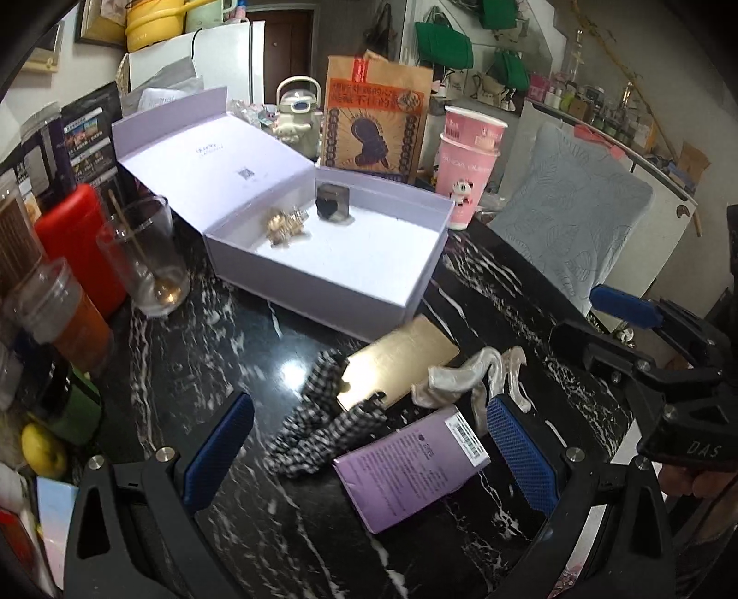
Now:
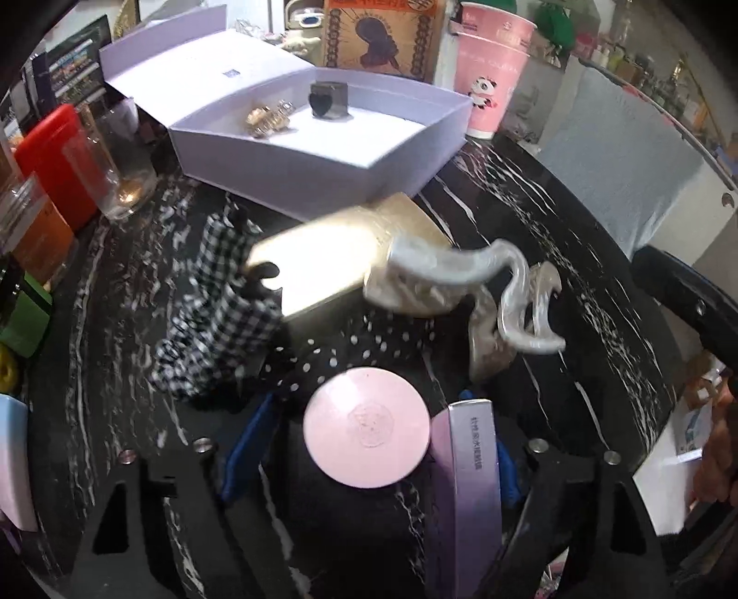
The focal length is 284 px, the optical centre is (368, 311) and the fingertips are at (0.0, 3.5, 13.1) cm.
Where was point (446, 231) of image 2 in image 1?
[447, 331]
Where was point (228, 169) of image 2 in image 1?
[266, 282]
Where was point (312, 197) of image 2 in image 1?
[348, 314]
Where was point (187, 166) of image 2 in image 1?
[221, 271]
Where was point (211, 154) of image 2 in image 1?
[248, 267]
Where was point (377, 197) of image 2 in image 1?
[405, 320]
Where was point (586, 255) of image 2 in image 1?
[548, 324]
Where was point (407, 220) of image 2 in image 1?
[429, 340]
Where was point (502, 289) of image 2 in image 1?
[489, 379]
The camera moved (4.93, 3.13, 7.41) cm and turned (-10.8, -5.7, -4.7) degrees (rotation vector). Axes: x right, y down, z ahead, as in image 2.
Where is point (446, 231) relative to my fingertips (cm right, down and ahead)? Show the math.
In image 1: (447, 331)
Lens distortion: too large to triangulate
Depth by eye ≈ 18.9 cm
Right of the camera ≈ 5.5 cm
Down from the camera ≈ -5.6 cm
Offset = (right, down, depth) − fingertips = (5.5, -5.6, 18.9) − (0.0, 3.5, 13.1) = (5.5, -9.1, 5.8) cm
Between the fingers? no
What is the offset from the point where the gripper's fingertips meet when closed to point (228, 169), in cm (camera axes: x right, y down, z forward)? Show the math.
In image 1: (266, 282)
Lens distortion: too large to triangulate
Depth by eye ≈ 18.2 cm
Right of the camera ≈ -10.9 cm
Down from the camera ≈ -11.2 cm
Offset = (right, down, depth) − fingertips = (-10.9, -11.2, 18.2) − (0.0, 3.5, 13.1) = (-10.9, -14.7, 5.1) cm
Between the fingers? no
